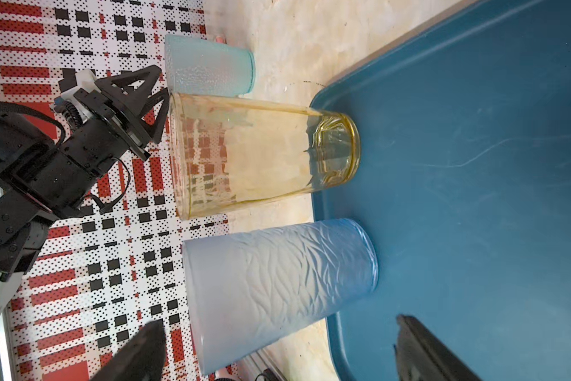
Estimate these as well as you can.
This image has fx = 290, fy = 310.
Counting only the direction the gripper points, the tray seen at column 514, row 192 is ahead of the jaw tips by 0.063 m.
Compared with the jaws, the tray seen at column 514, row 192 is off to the right.
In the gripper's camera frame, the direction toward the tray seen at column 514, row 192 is up.
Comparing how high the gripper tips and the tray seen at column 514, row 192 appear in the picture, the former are lower.
